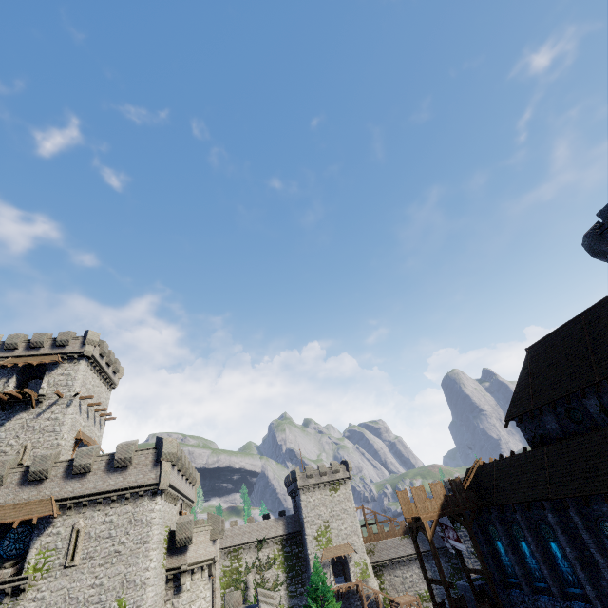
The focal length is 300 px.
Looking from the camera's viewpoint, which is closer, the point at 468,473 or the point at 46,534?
the point at 46,534

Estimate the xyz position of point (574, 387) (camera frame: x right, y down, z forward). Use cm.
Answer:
(2021, 622, 2273)

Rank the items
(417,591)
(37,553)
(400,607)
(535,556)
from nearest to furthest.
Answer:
1. (37,553)
2. (535,556)
3. (400,607)
4. (417,591)

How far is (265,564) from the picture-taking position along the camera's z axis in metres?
50.1

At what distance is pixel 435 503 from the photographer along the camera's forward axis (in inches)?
1046

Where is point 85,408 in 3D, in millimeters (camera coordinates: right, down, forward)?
(-25616, 12169, 35562)

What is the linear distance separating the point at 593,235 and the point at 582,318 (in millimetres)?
7632

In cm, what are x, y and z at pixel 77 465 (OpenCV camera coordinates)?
(-1840, 1308, 2469)

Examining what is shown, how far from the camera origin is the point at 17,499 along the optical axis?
23.2 meters

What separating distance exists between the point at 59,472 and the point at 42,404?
11.6 meters

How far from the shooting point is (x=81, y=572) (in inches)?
856

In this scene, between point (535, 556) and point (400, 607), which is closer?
point (535, 556)

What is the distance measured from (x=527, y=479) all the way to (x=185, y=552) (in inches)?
1152

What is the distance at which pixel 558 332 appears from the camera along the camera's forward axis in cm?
2672

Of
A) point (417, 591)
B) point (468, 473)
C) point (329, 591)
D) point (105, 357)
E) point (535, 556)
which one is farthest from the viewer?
point (417, 591)

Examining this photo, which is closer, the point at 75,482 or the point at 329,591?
the point at 75,482

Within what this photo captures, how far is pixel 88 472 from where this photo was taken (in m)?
24.9

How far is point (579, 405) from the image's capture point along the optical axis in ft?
74.6

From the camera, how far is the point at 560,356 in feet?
82.8

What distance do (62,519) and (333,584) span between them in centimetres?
4376

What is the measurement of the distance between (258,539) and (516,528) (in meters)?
42.6

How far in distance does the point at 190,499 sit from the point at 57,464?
716 inches

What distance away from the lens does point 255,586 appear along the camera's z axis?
48312 mm
